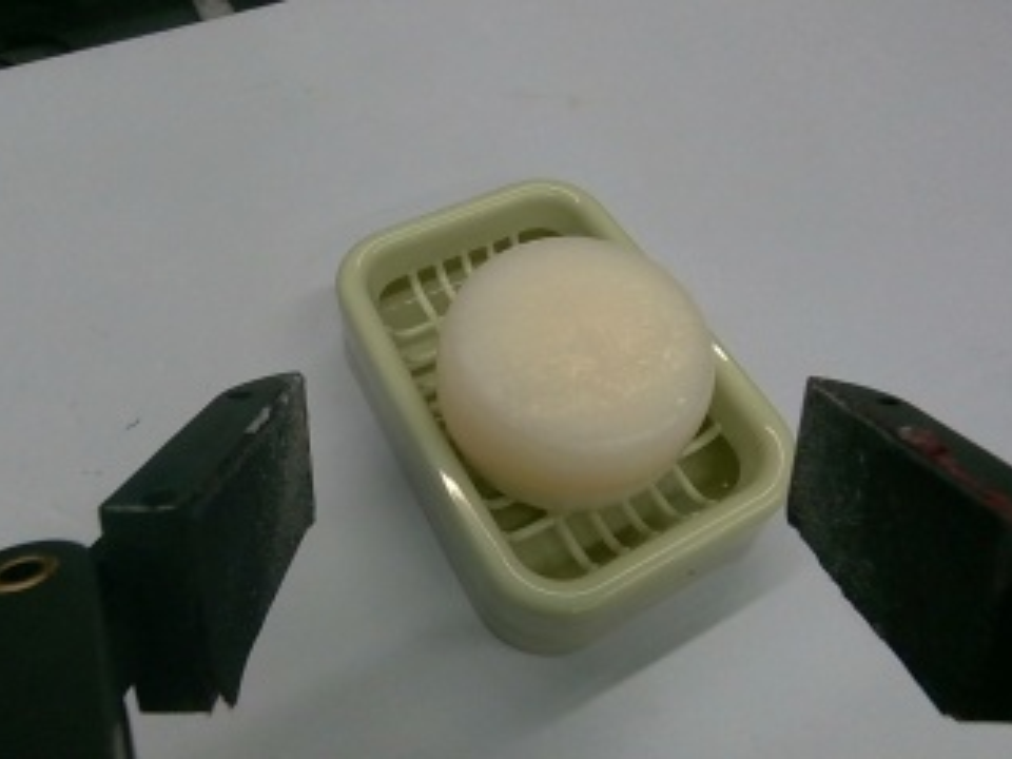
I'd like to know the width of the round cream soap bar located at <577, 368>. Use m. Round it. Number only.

0.06

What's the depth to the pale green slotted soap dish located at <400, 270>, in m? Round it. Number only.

0.20

